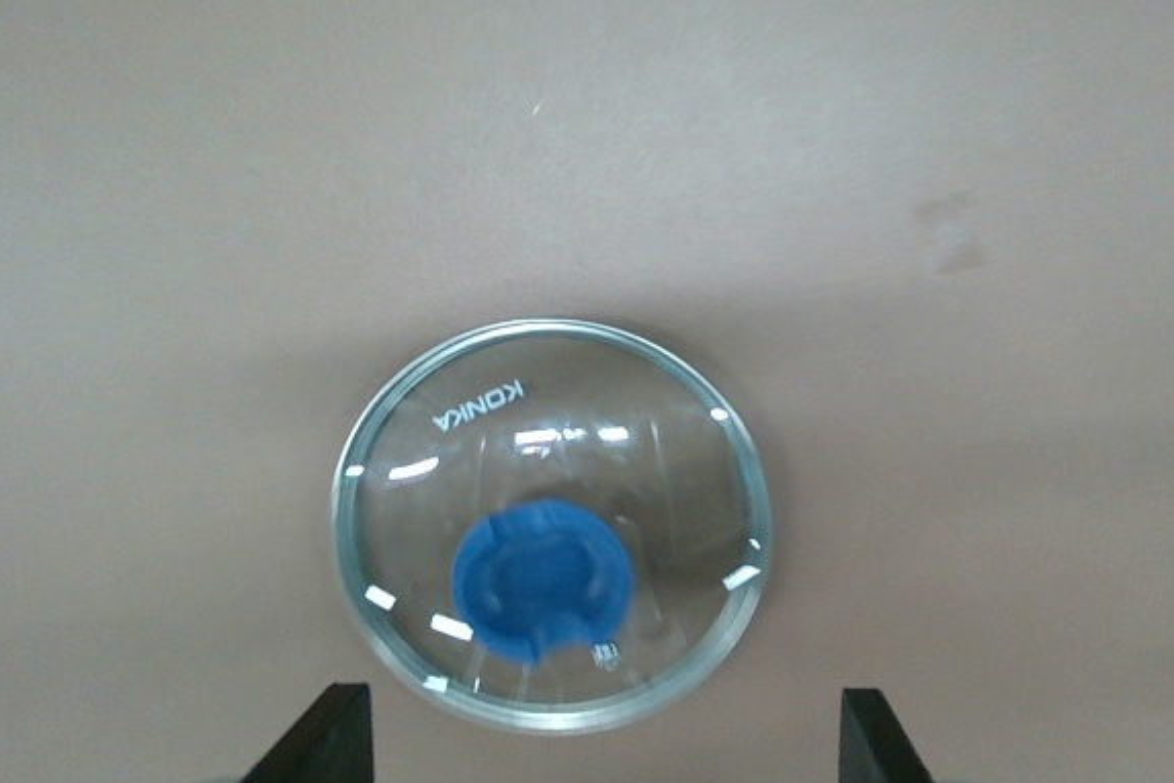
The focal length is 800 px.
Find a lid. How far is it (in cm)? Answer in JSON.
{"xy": [556, 517], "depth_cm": 26.1}
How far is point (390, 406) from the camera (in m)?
0.296
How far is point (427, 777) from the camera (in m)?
0.331
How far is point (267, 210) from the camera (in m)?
0.286
